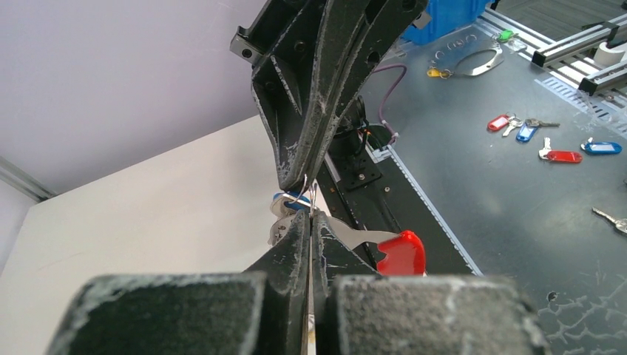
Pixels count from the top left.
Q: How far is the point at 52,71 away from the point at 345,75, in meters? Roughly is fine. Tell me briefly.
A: The 3D distance between the point at 52,71 and the point at 345,75 comes to 0.79 meters.
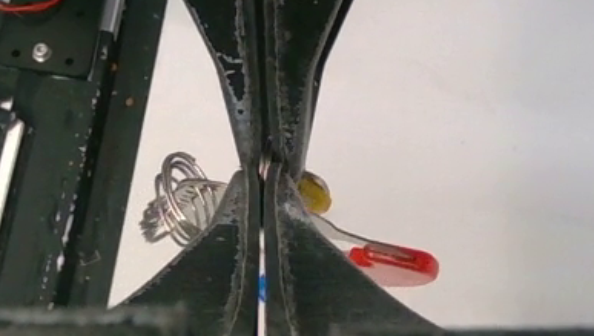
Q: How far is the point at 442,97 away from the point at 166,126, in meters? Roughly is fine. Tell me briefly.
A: The 3D distance between the point at 442,97 and the point at 166,126 comes to 0.22 meters.
